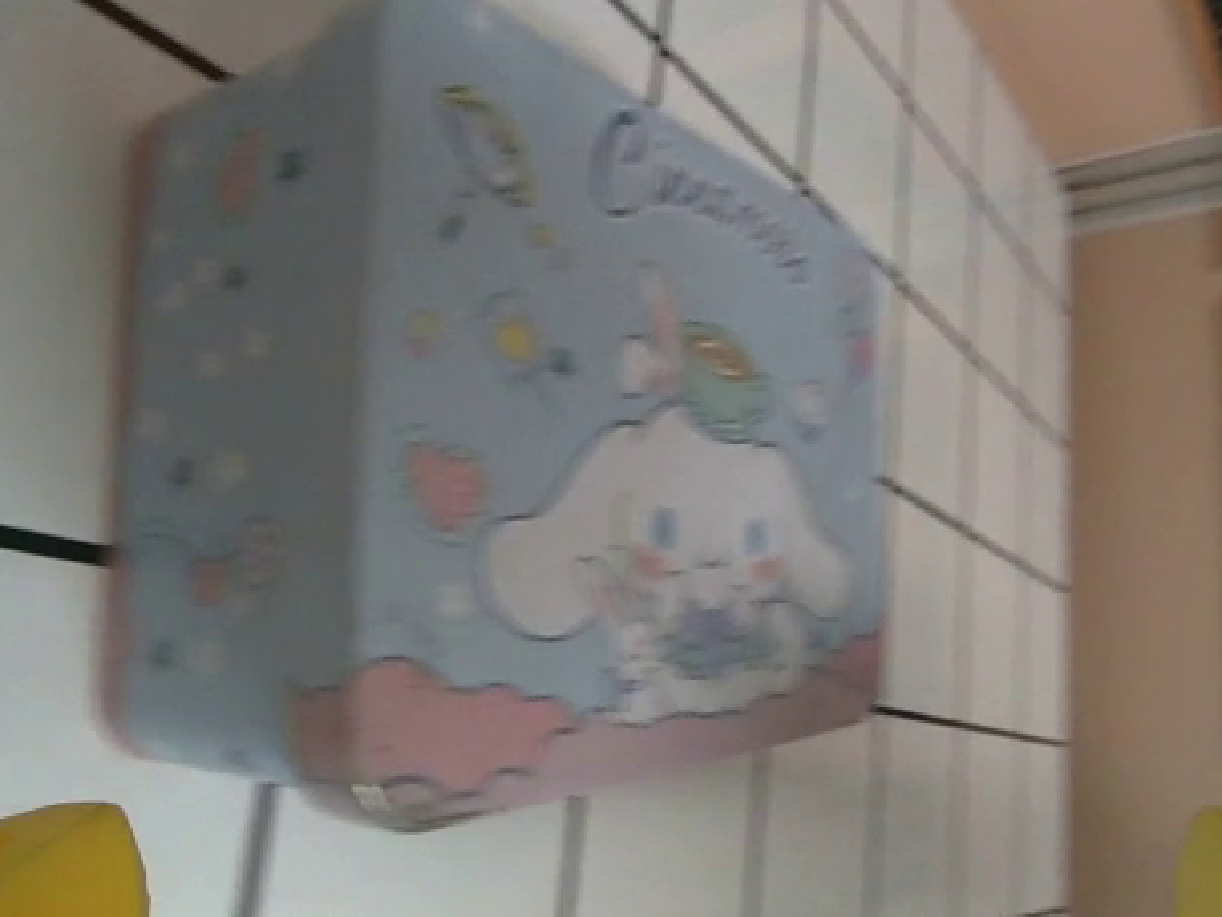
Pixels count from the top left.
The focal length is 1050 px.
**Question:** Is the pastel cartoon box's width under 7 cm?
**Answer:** nope

